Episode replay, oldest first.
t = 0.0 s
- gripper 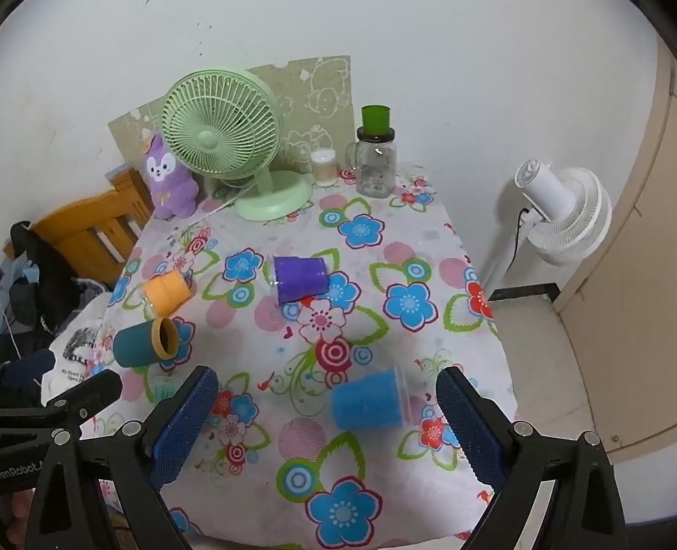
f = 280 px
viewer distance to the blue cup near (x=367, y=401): 26.3 cm.
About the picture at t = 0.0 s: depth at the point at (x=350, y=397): 26.8 cm.
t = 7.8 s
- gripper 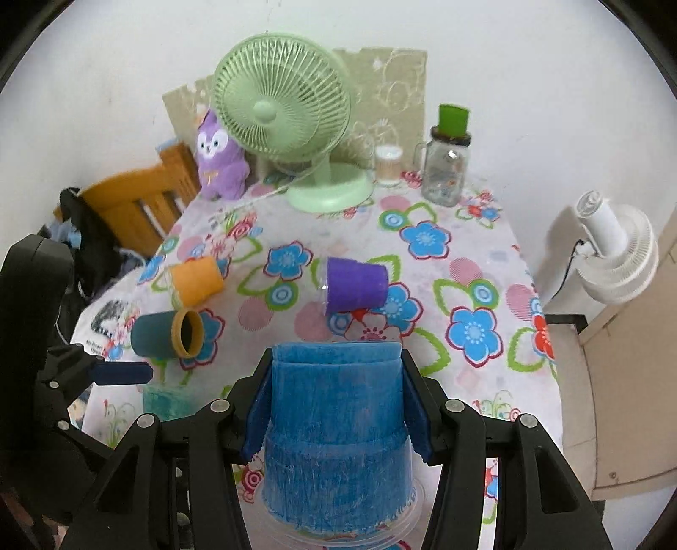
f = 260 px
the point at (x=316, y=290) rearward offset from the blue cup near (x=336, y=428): 28.0 cm.
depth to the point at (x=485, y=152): 46.3 cm.
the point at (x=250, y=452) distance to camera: 6.7 cm.
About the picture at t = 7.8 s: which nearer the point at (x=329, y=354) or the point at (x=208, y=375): The point at (x=329, y=354).
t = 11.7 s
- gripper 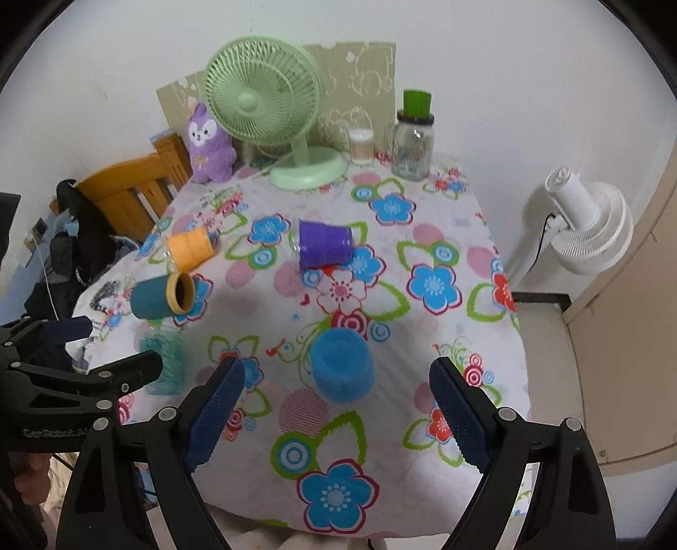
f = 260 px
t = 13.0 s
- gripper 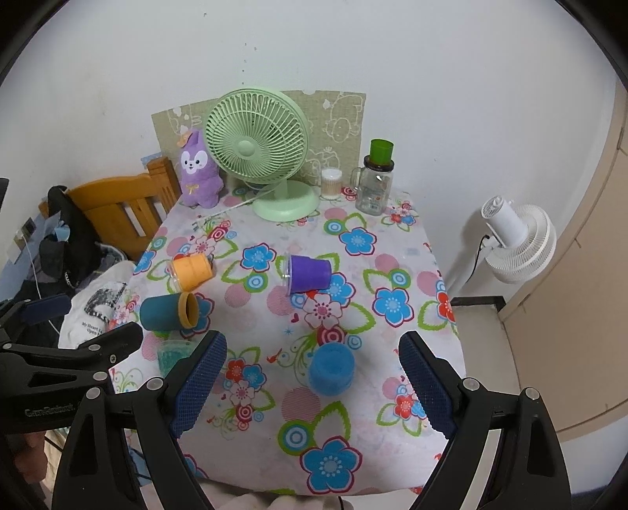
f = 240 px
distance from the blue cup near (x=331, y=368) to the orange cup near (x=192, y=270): 30.9 cm.
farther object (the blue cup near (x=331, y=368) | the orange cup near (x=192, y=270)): The orange cup.
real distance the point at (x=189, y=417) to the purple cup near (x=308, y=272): 34.1 cm.
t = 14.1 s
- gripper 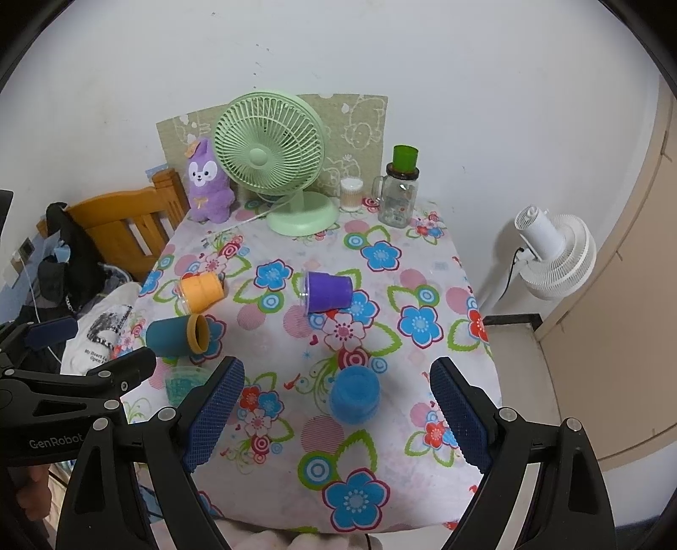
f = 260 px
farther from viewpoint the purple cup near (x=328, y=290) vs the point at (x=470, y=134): The point at (x=470, y=134).
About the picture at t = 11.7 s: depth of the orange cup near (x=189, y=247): 37.0 cm.
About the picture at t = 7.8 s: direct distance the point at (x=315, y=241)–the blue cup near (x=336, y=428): 36.3 cm.
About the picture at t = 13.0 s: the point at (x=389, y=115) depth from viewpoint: 51.5 cm.
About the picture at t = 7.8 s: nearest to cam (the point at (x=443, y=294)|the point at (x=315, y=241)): The point at (x=443, y=294).
